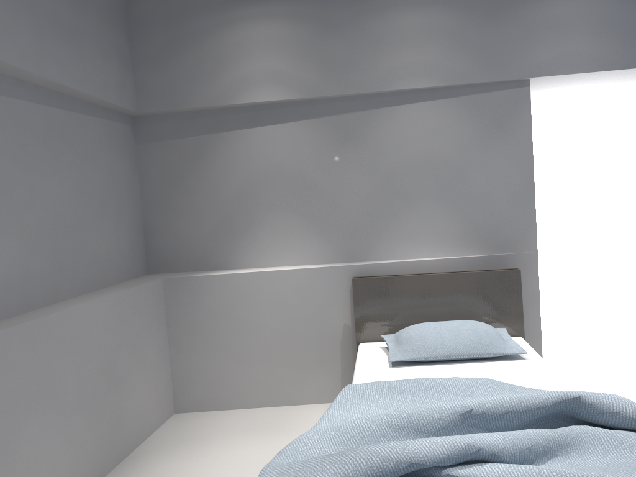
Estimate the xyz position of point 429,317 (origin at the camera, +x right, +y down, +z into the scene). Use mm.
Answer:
(694, 493, 3429)

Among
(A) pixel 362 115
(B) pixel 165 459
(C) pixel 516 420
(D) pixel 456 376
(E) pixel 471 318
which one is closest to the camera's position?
(C) pixel 516 420

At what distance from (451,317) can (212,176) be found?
1.83m

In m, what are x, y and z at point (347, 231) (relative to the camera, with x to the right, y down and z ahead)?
(0.20, -0.05, 3.68)

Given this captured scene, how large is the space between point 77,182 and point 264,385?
66.9 inches

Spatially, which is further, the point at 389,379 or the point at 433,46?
the point at 433,46

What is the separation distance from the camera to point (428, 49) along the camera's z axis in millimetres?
3492

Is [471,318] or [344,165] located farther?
[344,165]

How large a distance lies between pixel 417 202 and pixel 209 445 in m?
1.96

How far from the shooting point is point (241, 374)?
361 centimetres

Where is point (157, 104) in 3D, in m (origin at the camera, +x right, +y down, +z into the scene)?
(-1.07, -0.89, 3.66)

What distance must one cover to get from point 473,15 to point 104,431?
323 centimetres

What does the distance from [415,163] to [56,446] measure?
2562mm

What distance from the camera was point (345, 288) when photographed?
3.57m

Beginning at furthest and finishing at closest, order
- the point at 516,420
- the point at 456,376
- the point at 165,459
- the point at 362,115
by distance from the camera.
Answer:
the point at 362,115 → the point at 165,459 → the point at 456,376 → the point at 516,420

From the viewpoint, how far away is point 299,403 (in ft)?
11.9

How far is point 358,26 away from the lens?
11.5 feet

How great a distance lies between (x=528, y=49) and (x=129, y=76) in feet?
8.38

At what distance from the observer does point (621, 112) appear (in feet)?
14.4

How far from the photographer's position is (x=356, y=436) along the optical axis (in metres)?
1.90

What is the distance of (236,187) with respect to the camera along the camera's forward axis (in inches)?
148

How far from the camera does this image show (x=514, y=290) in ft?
11.0

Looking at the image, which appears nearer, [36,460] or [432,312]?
[36,460]
